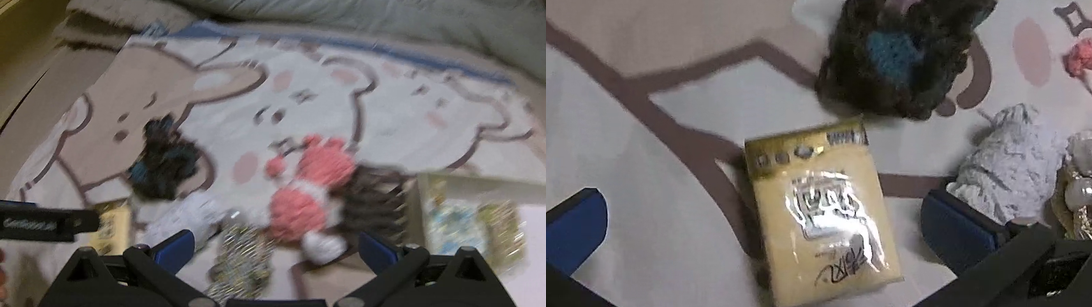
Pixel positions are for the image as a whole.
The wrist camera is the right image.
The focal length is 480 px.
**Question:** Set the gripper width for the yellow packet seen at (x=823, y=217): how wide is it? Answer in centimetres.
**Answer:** ~5.3 centimetres

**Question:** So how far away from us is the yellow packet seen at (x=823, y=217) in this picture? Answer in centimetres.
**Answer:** ~18.5 centimetres

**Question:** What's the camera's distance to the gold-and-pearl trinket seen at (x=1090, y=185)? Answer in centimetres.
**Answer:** ~19.2 centimetres

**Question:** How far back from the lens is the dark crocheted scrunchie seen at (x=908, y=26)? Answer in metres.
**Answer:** ~0.203 metres

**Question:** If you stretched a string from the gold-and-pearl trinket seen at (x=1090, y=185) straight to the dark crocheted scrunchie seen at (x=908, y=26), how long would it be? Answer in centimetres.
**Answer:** ~12.4 centimetres

